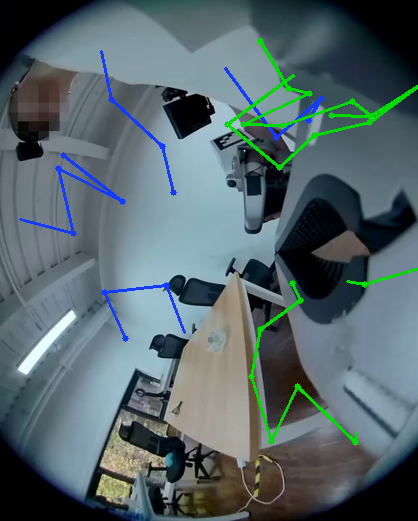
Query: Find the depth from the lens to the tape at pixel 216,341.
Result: The depth is 0.46 m.
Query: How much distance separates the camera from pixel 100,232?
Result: 1.51 m.
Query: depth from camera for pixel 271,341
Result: Estimated at 1.06 m.
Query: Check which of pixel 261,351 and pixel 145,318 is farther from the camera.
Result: My answer is pixel 145,318.
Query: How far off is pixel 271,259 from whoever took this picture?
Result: Its depth is about 1.48 m.
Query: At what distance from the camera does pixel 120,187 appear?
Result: Around 1.31 m.
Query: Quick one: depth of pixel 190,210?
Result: About 1.36 m.
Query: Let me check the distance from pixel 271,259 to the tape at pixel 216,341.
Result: I'd say 1.30 m.
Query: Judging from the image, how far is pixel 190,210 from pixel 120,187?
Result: Roughly 1.07 m.
